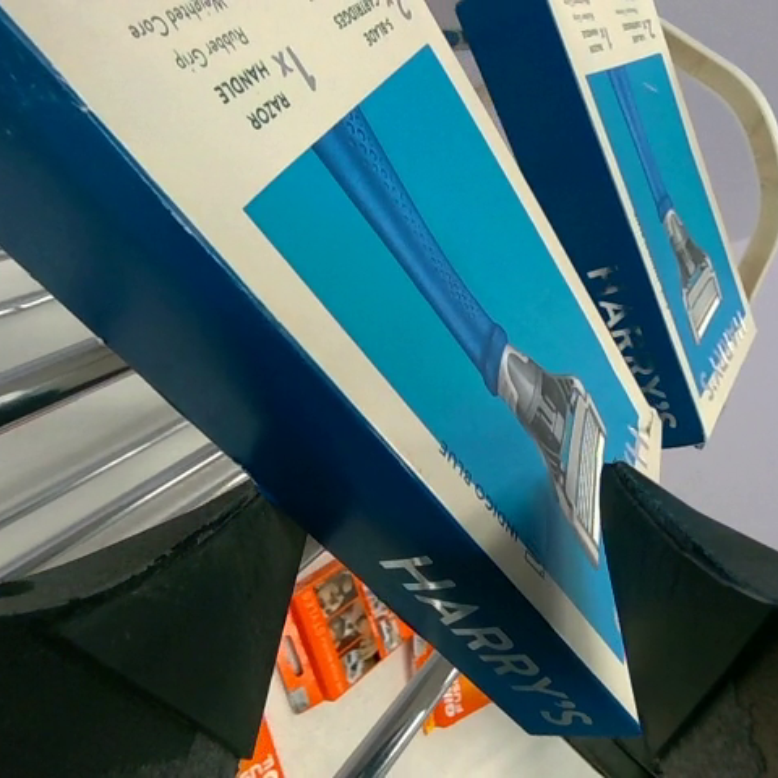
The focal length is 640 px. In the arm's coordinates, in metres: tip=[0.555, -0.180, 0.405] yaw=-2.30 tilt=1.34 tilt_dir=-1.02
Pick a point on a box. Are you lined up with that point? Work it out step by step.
Box: at (274, 195)
Spot straight below the gripper: (456, 469)
Offset right in the picture ≈ -0.069 m
Offset up in the picture ≈ 0.026 m
Picture right, in the arm's axes = (cos(yaw), sin(yaw)) = (cos(-2.30), sin(-2.30)) = (-0.666, -0.746)
Picture up, in the arm's axes = (-sin(yaw), cos(yaw)) = (0.746, -0.666)
Move = offset right · picture right + offset up · picture up = -0.069 · (-0.666, -0.746) + 0.026 · (0.746, -0.666) = (0.065, 0.034) m
Target = tip + move = (0.555, -0.180) + (0.065, 0.034) = (0.620, -0.146) m
Distance to move = √(0.065² + 0.034²) = 0.073 m
Lined up (within 0.02 m)? 0.073 ≥ 0.02, so no
